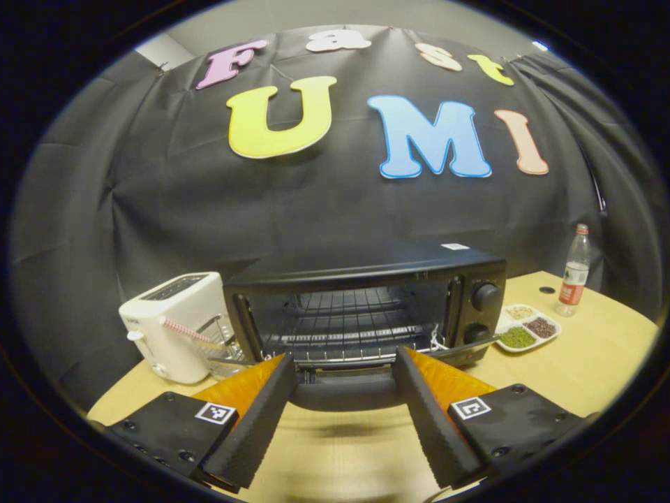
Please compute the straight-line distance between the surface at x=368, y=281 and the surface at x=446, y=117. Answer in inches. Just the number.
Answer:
26.1
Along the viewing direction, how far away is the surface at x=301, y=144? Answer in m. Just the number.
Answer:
0.520
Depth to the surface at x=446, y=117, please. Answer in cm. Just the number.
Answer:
51.3
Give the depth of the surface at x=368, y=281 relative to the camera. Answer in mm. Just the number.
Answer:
227
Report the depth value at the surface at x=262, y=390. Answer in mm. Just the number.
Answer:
91
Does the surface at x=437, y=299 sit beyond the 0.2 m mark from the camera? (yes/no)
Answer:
Yes.
